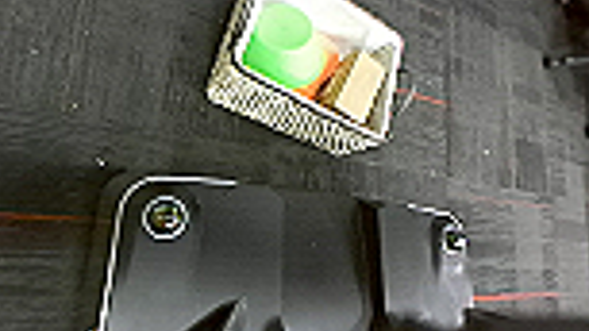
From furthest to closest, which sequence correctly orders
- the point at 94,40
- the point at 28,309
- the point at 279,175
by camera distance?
the point at 279,175 > the point at 94,40 > the point at 28,309

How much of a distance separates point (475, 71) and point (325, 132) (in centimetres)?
80.0

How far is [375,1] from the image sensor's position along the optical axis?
1.07 metres

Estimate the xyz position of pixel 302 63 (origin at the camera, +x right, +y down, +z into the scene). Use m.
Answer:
(0.016, -0.217, 0.741)

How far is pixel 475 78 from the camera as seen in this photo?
1266mm

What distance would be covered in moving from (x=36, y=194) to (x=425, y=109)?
104.3 cm

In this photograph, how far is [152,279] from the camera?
0.41 m

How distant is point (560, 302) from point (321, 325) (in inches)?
51.29

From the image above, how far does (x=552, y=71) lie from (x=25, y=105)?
1.90 m

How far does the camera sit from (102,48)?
26.65 inches

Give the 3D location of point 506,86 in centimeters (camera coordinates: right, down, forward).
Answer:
(82.2, -30.6, 135.6)

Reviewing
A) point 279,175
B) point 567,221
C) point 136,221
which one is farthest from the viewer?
point 567,221

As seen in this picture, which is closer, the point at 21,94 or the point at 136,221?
the point at 136,221

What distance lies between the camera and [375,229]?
0.62 metres

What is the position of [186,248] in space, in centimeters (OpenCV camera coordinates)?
(-13.8, 10.6, 43.8)

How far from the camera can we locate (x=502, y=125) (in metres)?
1.31

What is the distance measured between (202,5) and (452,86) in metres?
0.86

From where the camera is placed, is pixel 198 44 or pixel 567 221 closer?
pixel 198 44

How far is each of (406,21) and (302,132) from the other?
59.7 cm

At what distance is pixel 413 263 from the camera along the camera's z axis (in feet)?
2.08

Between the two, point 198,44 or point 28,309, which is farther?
point 198,44

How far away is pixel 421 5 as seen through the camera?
1173 millimetres

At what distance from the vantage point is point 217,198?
0.48 m
